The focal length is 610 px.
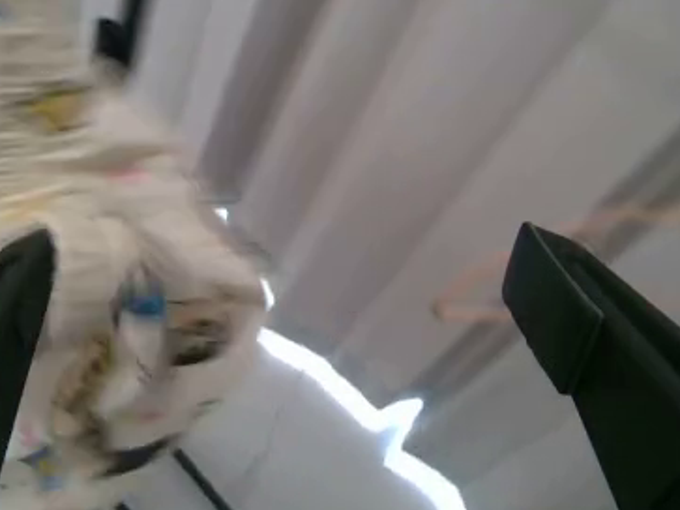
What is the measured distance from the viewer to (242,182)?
1246 mm

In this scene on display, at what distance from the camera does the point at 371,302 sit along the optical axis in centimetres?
113.5

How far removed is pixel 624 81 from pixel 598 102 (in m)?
0.035

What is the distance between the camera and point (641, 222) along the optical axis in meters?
0.817

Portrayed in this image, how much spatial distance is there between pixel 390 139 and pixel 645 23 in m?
0.369

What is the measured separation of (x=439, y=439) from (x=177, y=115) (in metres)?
0.843

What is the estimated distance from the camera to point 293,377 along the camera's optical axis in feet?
4.007

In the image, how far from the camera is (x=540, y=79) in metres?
0.811

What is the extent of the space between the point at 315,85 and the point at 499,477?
74.2 centimetres

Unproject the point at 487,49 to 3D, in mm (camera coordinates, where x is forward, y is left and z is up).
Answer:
(833, -186, 268)

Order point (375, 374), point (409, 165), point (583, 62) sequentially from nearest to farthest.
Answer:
point (583, 62)
point (409, 165)
point (375, 374)

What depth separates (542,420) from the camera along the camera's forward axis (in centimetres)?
101.4

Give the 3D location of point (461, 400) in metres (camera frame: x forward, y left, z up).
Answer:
(1.088, -0.201, -0.248)

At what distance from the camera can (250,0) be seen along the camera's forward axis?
1026 millimetres

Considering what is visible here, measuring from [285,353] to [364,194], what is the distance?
1.275 feet

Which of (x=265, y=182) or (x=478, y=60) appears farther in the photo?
(x=265, y=182)

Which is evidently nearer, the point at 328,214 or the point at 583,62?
the point at 583,62

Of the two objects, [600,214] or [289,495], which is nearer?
[600,214]

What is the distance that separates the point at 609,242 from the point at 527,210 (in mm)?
111

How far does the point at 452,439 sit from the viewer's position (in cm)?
112.2

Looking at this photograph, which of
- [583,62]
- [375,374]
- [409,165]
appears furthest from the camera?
[375,374]

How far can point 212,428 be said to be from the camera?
110.4cm

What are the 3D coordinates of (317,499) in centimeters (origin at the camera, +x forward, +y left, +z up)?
(110.3, 4.5, -44.1)
